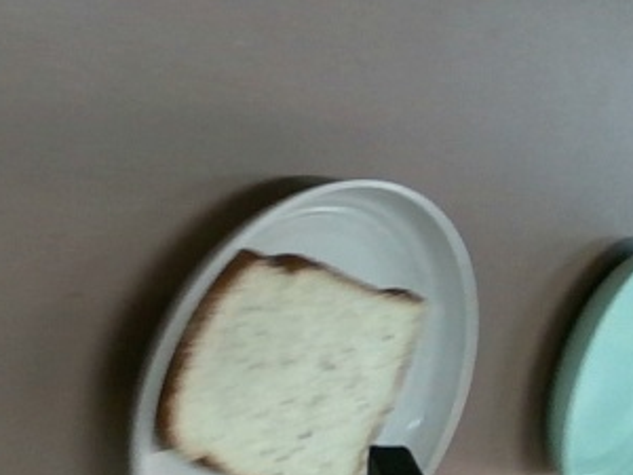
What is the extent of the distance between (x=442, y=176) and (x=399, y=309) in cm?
7.5

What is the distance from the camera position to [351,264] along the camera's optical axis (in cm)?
39.3

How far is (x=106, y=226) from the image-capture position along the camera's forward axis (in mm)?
305

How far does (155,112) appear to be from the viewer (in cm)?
30.6

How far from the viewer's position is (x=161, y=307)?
33.3cm

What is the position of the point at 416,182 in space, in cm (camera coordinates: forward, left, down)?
(42.1, -4.9, -2.8)

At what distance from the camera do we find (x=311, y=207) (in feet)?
1.171

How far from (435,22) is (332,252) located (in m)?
0.123

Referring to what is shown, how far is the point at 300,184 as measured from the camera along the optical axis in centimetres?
36.7

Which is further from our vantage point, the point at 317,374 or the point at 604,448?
the point at 604,448

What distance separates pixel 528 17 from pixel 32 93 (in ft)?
0.928

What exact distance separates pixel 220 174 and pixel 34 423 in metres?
0.122

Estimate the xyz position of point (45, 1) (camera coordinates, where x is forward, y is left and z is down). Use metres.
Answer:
(0.263, 0.092, -0.081)

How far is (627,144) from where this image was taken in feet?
1.806

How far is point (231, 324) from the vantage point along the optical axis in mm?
338

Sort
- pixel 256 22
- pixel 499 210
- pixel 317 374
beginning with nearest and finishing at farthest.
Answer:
1. pixel 256 22
2. pixel 317 374
3. pixel 499 210

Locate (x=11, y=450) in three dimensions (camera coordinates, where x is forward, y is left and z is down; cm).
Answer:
(30.3, 11.5, 8.1)

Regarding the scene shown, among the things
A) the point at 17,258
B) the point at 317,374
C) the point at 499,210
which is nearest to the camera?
the point at 17,258

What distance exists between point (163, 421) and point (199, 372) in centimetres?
2.4

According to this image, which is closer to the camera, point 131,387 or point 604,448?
point 131,387

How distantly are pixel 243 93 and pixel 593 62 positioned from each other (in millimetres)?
257

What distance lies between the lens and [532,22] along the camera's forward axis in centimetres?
45.1

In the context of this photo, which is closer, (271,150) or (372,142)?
(271,150)
